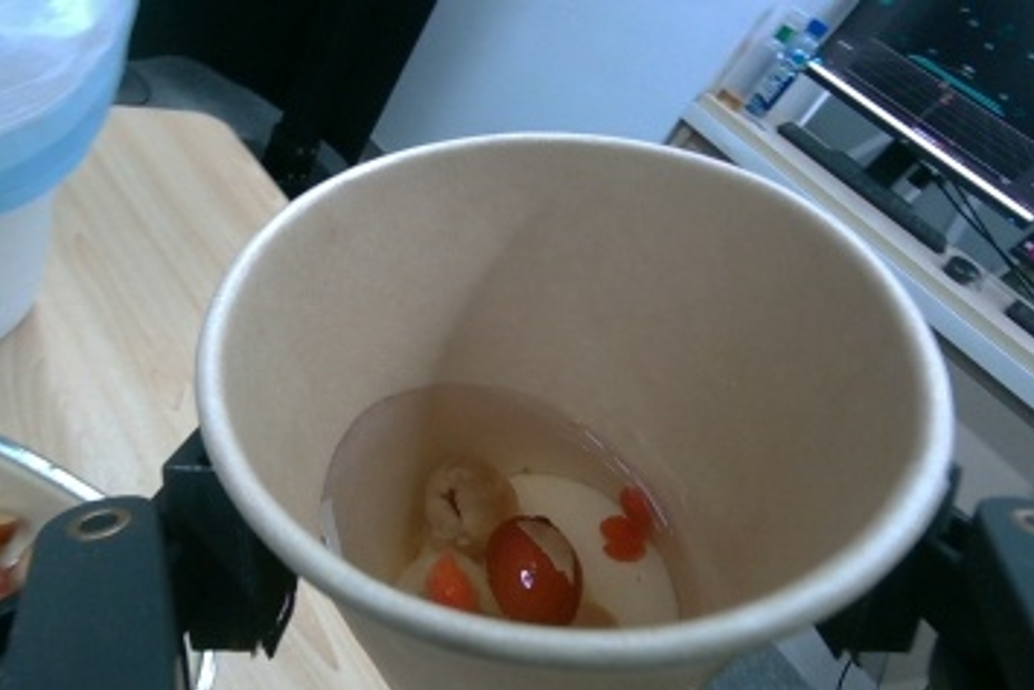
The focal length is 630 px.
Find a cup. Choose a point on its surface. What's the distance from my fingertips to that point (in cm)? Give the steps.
Where the fingertips would meet: pixel (523, 397), depth ≈ 11.2 cm
Cup: pixel (589, 272), depth ≈ 12.3 cm
Ahead = object depth - fingertip depth = 12.3 - 11.2 = 1.1 cm
Right of the fingertips ≈ 1.4 cm
Down from the fingertips ≈ -2.4 cm
Straight-line distance = sqrt(ahead^2 + right^2 + down^2) = sqrt(1.1^2 + 1.4^2 + (-2.4)^2) = 3.0 cm
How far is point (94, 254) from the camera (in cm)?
41.9
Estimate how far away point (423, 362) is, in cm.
13.3
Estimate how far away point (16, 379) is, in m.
0.334
